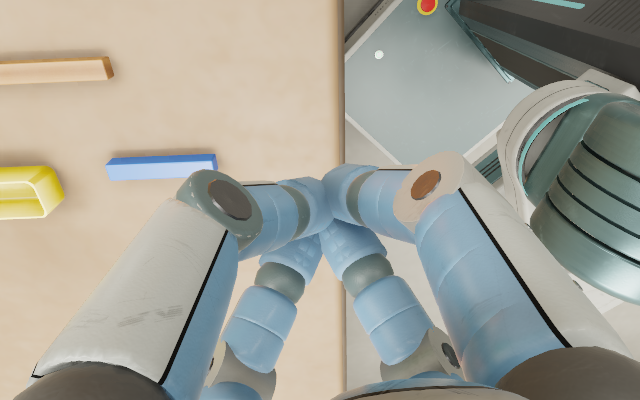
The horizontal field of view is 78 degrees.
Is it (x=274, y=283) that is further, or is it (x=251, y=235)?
(x=274, y=283)

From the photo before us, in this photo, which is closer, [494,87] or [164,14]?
[164,14]

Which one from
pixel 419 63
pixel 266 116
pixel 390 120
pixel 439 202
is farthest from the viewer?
pixel 390 120

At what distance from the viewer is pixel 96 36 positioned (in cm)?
42.0

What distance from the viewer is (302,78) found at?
446 millimetres

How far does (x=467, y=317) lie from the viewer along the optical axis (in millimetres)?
61

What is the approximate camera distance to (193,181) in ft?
0.291

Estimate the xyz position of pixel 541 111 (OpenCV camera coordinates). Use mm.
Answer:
(190, -76, 340)

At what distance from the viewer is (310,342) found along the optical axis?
68.0 centimetres

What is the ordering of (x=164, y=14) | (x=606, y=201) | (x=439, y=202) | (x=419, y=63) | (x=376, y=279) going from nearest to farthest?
(x=439, y=202), (x=376, y=279), (x=606, y=201), (x=164, y=14), (x=419, y=63)

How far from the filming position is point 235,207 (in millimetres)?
93

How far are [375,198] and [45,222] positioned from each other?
0.585 meters

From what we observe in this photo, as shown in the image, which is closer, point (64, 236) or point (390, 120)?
point (64, 236)

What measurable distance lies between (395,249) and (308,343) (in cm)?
99.7

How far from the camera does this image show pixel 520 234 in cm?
6.7

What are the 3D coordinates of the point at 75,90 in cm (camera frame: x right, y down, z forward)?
(-27.8, -12.4, 45.0)

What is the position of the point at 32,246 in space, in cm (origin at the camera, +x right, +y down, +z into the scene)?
(-40.9, 6.6, 56.4)

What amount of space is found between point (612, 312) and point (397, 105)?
159.1 centimetres

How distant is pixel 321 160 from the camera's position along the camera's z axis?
0.500 metres

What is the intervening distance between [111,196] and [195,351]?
53.0cm

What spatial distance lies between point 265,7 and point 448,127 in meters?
0.788

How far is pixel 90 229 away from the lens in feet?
1.804

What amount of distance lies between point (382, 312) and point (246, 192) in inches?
2.44
